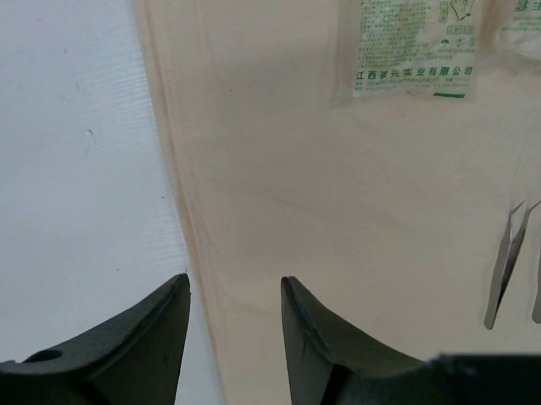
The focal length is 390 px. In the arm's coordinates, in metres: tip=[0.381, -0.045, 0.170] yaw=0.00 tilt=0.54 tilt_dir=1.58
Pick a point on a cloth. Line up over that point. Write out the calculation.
Cloth: at (377, 200)
Where the gripper would land: (246, 194)
Error right in the picture ≈ 0.097 m
Error up in the picture ≈ -0.003 m
Picture right, in the arm's axes = (cos(yaw), sin(yaw)) = (cos(0.00), sin(0.00)) = (1.000, 0.000)
Picture up, in the arm's axes = (-sin(yaw), cos(yaw)) = (0.000, 1.000)
Move = error right × picture right + error up × picture up = 0.097 × (1.000, 0.000) + (-0.003) × (0.000, 1.000) = (0.097, -0.003) m
Goal = tip + move = (0.381, -0.045) + (0.097, -0.003) = (0.478, -0.048) m
Length of the move = √(0.097² + (-0.003)²) = 0.097 m
Lined up already (within 0.02 m)? 0.097 ≥ 0.02, so no
